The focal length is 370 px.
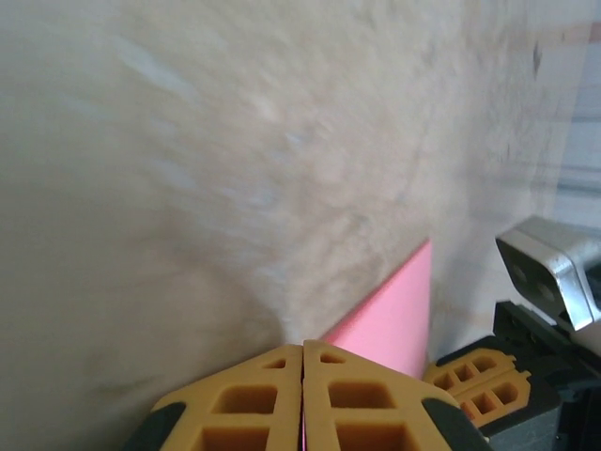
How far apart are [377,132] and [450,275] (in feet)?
0.401

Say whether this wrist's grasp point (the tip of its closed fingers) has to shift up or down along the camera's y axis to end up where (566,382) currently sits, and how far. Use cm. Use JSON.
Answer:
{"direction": "down", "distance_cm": 3.8}

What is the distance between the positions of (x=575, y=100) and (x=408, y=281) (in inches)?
20.57

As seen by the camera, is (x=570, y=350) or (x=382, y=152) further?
(x=570, y=350)

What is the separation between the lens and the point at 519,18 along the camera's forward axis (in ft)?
0.664

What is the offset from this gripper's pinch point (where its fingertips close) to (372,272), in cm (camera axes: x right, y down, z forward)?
(2.5, -1.7, 3.1)

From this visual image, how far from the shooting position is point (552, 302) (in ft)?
0.540

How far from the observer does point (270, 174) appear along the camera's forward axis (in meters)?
0.078

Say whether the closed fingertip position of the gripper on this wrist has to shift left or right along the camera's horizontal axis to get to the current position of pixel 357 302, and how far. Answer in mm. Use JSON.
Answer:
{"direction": "right", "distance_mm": 19}

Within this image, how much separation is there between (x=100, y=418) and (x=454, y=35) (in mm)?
159

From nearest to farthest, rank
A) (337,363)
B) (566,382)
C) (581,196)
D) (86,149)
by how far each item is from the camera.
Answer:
(86,149), (337,363), (566,382), (581,196)

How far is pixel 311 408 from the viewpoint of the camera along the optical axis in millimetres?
61

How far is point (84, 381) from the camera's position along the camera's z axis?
5.6 centimetres

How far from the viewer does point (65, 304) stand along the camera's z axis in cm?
5.2

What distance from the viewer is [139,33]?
52mm

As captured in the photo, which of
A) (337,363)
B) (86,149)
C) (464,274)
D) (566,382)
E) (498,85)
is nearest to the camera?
(86,149)

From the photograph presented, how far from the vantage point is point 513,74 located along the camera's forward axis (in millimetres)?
217

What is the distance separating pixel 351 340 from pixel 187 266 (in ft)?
0.239

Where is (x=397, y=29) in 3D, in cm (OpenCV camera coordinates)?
(2.9, -5.6, 10.5)

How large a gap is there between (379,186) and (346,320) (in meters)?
0.044

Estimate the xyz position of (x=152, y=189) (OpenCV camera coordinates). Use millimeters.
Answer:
(-23, -5, 58)

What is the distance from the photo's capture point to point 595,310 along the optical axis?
15.5 cm

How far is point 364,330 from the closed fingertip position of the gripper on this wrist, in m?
0.041

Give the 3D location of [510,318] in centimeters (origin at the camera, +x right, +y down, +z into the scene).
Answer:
(12.6, 5.6, 21.3)

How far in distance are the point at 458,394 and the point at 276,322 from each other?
0.138 meters

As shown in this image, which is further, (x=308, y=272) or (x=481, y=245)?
(x=481, y=245)

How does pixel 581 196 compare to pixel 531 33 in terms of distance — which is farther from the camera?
pixel 581 196
